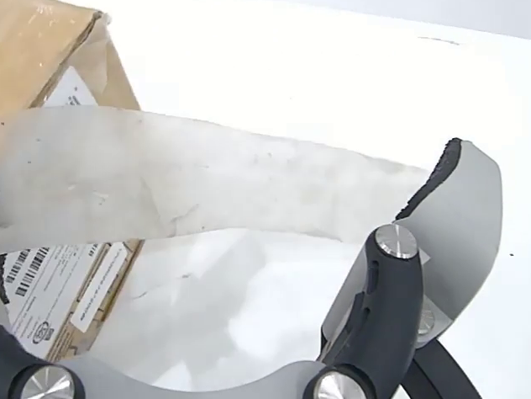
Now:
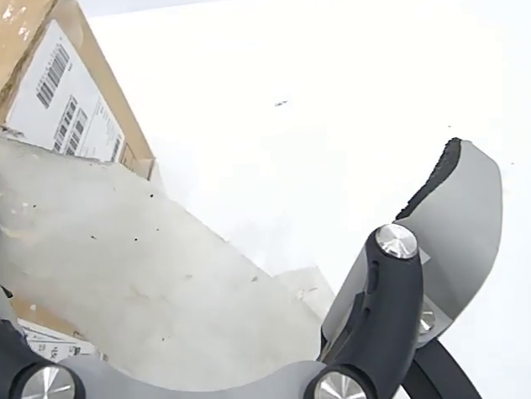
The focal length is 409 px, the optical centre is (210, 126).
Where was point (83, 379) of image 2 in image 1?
on the gripper
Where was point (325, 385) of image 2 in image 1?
on the gripper
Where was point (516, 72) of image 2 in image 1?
out of view
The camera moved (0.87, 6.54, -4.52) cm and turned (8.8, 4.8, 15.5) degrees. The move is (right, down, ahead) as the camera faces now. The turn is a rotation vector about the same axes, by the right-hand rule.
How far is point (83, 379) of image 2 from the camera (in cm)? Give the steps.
Match in image 1: it moves with the camera, so can't triangulate
Estimated depth ≈ 6.2 cm
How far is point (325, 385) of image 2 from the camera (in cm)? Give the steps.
Match in image 1: it moves with the camera, so can't triangulate
Estimated depth ≈ 5.7 cm
